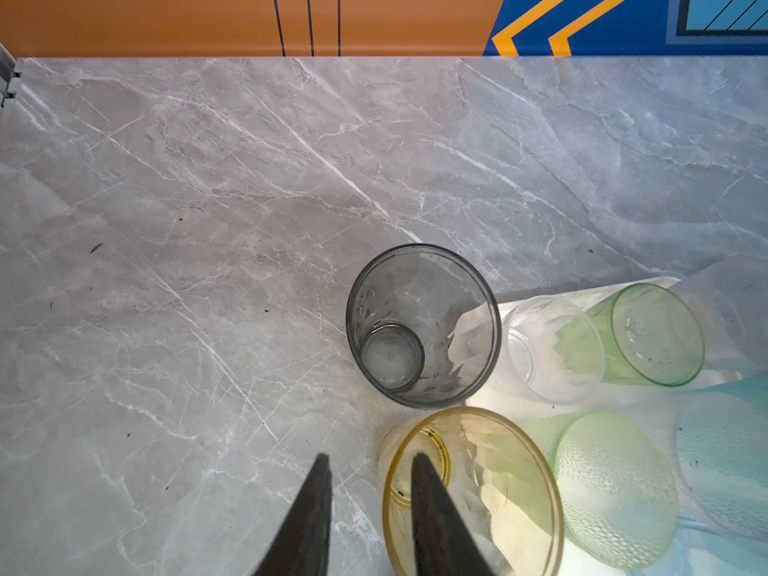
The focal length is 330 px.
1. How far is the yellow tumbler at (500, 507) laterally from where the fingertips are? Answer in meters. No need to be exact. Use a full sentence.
Measured left/right from the fingertips, the yellow tumbler at (500, 507) sits 0.06 m to the right.
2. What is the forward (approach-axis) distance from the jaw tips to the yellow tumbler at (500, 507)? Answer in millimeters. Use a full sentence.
The remaining forward travel before the fingers are even with the yellow tumbler at (500, 507) is 34 mm.
